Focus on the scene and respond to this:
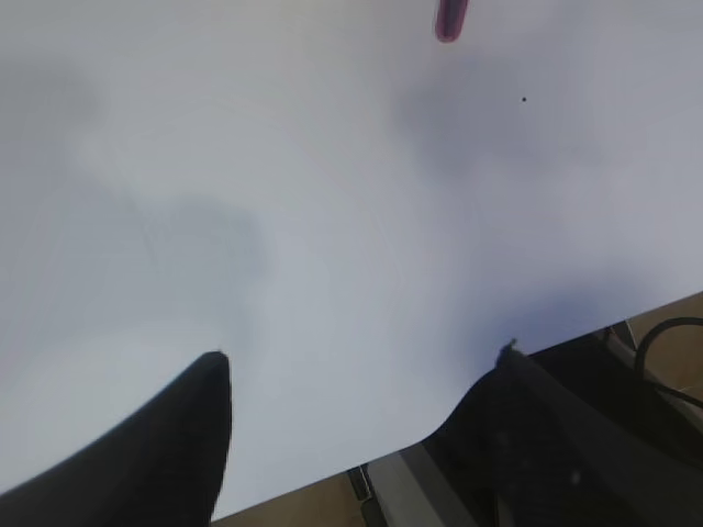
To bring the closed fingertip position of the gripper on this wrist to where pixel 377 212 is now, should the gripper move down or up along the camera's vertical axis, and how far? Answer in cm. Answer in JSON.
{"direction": "up", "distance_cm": 5.0}

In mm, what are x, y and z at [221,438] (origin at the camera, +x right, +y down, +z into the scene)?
(-27, 39, 111)

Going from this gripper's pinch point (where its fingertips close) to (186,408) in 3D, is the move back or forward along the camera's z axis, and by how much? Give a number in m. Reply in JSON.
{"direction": "back", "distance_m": 0.028}

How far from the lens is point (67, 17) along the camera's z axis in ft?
0.940

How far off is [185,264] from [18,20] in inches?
6.03

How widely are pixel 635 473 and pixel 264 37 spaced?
0.918 feet

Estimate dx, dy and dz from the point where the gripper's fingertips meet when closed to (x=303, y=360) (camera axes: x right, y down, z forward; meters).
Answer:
(-0.029, 0.032, 0.178)

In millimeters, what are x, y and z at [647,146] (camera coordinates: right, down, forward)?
(173, -58, 318)

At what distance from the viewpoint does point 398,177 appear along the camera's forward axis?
0.304 meters

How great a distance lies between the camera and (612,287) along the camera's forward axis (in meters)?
0.316

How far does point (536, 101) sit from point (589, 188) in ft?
0.193

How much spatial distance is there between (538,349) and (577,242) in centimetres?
6.6

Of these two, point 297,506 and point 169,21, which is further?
point 297,506

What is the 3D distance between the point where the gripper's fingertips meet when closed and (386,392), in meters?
0.190

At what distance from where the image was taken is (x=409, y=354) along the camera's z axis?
304 millimetres

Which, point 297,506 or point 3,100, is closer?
point 3,100

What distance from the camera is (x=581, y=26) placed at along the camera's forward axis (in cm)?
31.4

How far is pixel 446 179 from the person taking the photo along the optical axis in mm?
307

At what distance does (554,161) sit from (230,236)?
0.619ft

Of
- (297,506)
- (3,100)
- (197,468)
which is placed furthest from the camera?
(297,506)

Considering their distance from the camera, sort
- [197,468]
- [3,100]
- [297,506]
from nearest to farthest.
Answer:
[197,468] < [3,100] < [297,506]

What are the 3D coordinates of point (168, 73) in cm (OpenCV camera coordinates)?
(-9.8, -9.3, 29.2)

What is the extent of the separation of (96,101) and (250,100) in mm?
80

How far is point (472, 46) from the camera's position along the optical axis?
0.308m

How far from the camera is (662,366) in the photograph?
42.89 inches

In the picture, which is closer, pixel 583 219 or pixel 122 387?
pixel 122 387

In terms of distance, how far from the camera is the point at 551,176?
313 mm
